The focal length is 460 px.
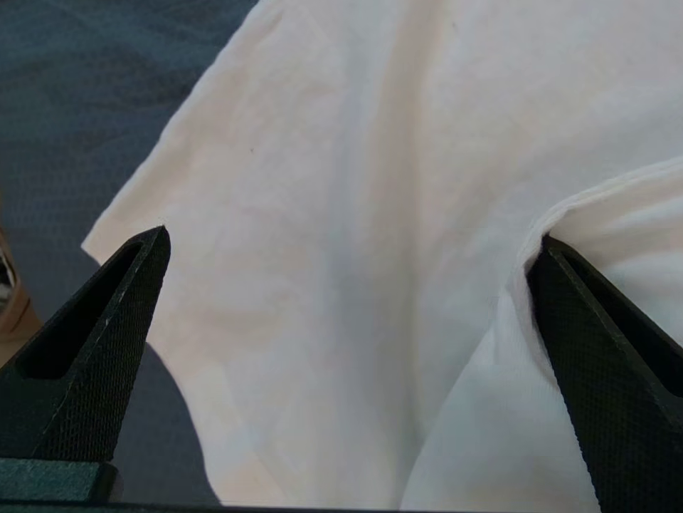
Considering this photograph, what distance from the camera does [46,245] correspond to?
23.5cm

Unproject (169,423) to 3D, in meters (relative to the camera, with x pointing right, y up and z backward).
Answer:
(-0.075, -0.073, -0.195)

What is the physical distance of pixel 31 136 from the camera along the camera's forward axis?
238 millimetres

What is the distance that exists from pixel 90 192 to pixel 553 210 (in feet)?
0.655

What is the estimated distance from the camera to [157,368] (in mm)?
199

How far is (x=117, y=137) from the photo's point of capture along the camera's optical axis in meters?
0.210

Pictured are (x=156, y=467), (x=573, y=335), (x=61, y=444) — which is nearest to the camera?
(x=61, y=444)

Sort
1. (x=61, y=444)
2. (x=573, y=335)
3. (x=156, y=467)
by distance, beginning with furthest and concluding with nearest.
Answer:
(x=156, y=467) > (x=573, y=335) > (x=61, y=444)

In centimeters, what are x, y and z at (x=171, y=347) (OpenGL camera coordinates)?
(-7.2, -3.8, -19.0)

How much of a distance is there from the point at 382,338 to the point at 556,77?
0.089m

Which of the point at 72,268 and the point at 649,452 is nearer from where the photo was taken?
the point at 649,452

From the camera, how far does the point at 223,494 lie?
6.81 inches

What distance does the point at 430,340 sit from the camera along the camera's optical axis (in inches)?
5.67

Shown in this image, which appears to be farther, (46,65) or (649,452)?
(46,65)

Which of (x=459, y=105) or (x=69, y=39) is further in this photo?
(x=69, y=39)

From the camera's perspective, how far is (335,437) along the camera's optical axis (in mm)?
153

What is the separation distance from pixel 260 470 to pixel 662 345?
13.5 cm

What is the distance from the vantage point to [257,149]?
17.3cm

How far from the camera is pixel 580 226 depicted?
0.125m

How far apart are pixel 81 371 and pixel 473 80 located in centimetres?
12.8

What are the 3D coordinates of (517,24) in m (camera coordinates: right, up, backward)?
(0.050, 0.067, -0.138)

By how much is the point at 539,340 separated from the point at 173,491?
0.163 m

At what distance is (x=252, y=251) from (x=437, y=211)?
70 mm
